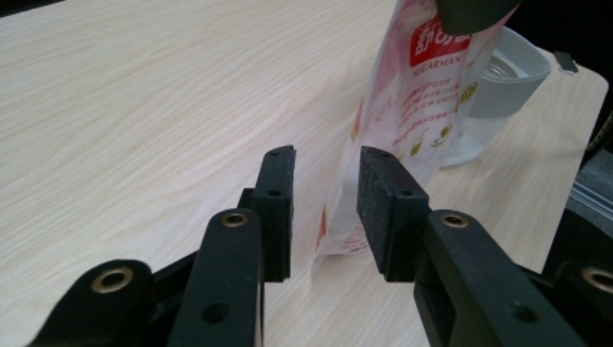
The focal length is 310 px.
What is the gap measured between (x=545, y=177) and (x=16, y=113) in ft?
1.648

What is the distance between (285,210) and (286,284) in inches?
6.10

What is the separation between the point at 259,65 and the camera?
363mm

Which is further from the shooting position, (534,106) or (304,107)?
(534,106)

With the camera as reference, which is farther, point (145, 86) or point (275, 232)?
point (145, 86)

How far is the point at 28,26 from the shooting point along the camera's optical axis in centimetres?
36.0

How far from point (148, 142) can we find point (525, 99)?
314 mm

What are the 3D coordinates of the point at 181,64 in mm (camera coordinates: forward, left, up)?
(349, 139, 122)

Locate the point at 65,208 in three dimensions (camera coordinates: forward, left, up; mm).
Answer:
(234, 181, -26)

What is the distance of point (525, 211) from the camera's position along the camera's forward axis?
0.915 feet

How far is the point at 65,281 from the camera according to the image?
0.671 ft

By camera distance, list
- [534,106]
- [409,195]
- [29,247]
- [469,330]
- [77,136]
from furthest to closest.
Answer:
[534,106] > [77,136] > [29,247] > [409,195] > [469,330]

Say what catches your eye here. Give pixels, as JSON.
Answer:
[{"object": "red-and-white printed plastic pouch", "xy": [405, 123]}]

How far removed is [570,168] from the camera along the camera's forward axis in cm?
31.8

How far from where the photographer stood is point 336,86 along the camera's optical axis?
1.166 feet

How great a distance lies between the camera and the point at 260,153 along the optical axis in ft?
0.936

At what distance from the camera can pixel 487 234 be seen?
0.069 metres

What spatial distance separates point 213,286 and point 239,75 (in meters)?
0.326
